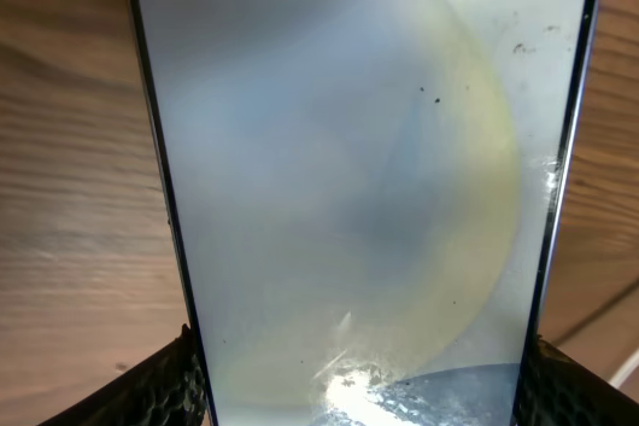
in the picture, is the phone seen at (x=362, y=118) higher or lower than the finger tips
Higher.
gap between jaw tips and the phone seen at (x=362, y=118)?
5.9 centimetres.
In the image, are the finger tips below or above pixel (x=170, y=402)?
Above.
